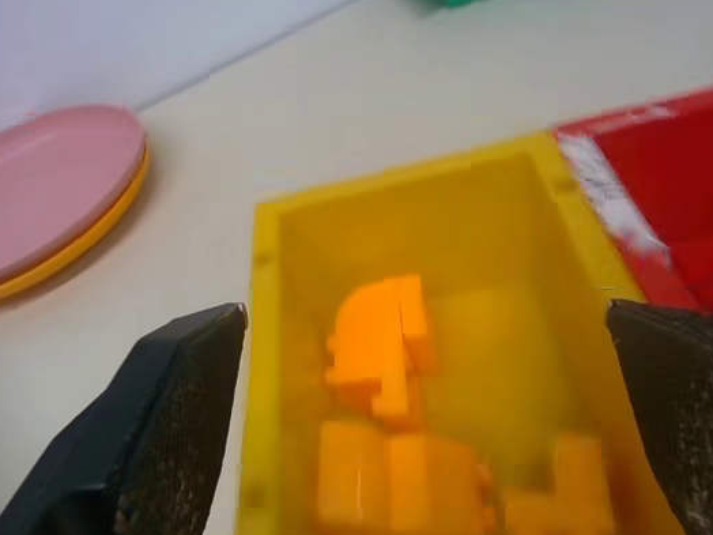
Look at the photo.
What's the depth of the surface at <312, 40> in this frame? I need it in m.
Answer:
Around 0.486 m
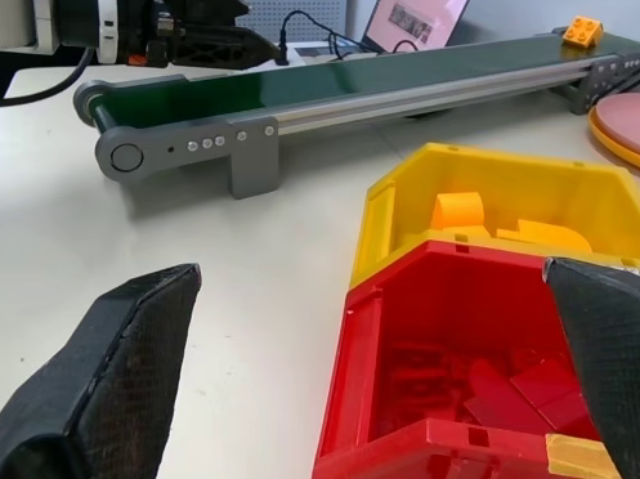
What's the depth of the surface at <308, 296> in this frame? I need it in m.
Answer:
Around 0.327 m
